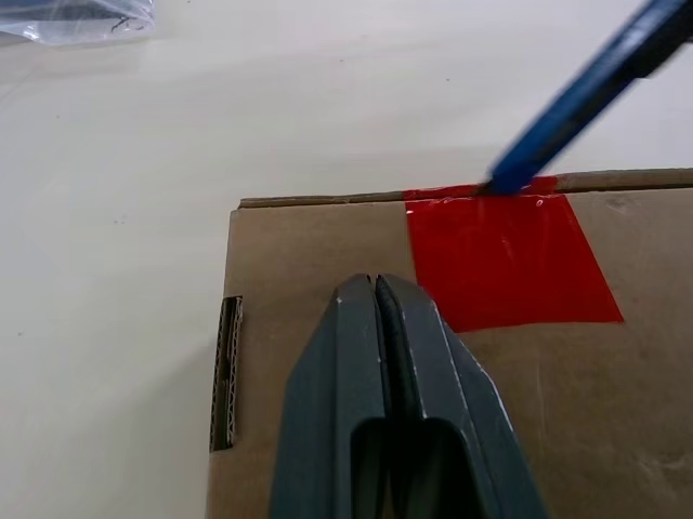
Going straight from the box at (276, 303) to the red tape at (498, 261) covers 5.8 centimetres.
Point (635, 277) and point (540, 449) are 5.2 centimetres apart.
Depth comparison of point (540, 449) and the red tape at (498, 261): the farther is the red tape at (498, 261).
